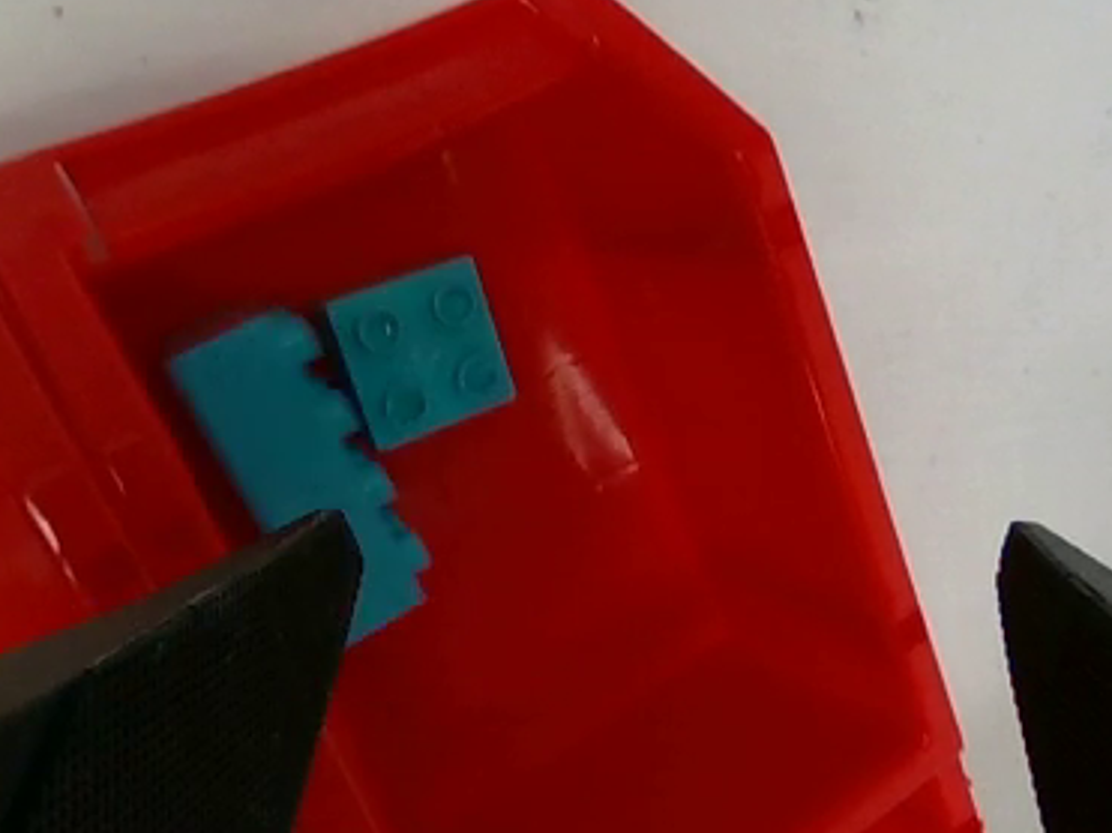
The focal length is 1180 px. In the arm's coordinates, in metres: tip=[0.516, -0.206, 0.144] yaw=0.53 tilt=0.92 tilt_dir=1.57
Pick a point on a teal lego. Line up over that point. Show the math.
Teal lego: pixel (280, 426)
Spot straight below the gripper: (409, 427)
Error right in the picture ≈ -0.028 m
Error up in the picture ≈ 0.004 m
Picture right, in the arm's axes = (cos(yaw), sin(yaw)) = (cos(0.53), sin(0.53)) = (0.863, 0.506)
Picture up, in the arm's axes = (-sin(yaw), cos(yaw)) = (-0.506, 0.863)
Move = error right × picture right + error up × picture up = -0.028 × (0.863, 0.506) + 0.004 × (-0.506, 0.863) = (-0.026, -0.011) m
Target = tip + move = (0.516, -0.206) + (-0.026, -0.011) = (0.490, -0.217) m
Distance to move = √((-0.026)² + (-0.011)²) = 0.028 m
Lined up to begin with (within 0.02 m)? 0.028 ≥ 0.02, so no
